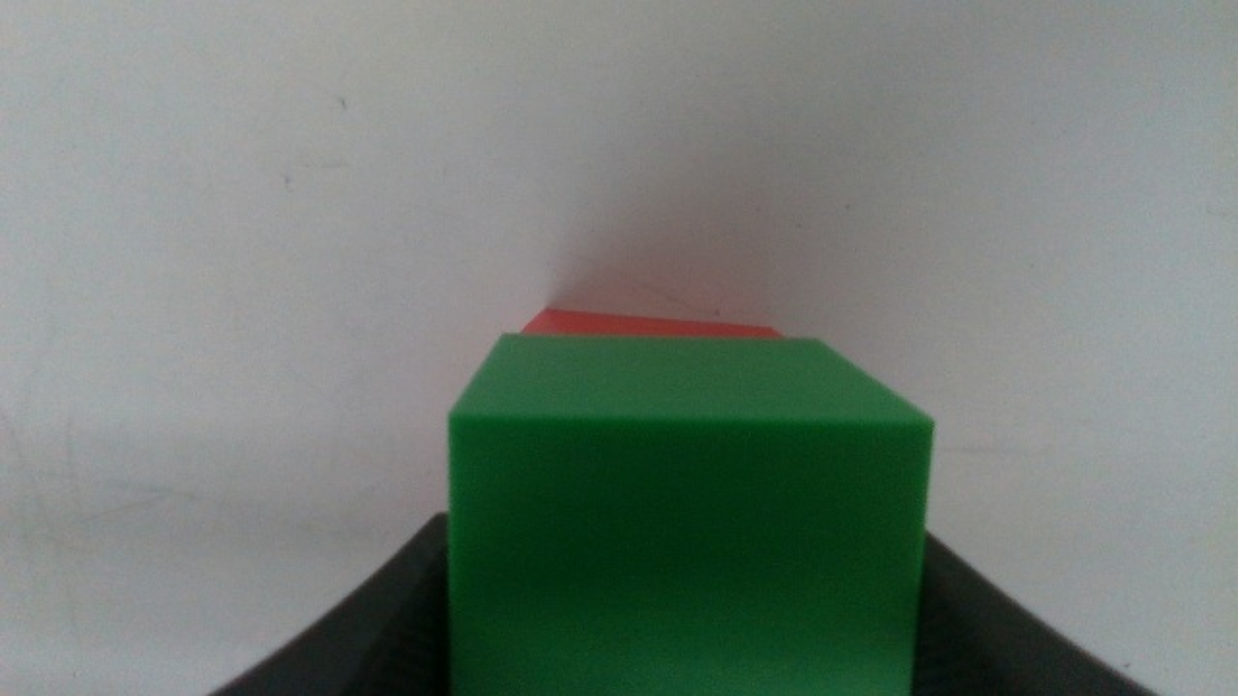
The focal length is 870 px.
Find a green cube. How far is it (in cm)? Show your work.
Pixel: (689, 522)
Edge pixels: (449, 515), (923, 515)
Size in pixels = 923 − 449 = 474 px
Real size ≈ 5.2 cm
Distance = focal length × real size ÷ size in pixels = 870 × 5.2 ÷ 474 = 9.5 cm
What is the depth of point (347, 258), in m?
0.18
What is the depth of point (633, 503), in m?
0.09
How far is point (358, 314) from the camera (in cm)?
18.1
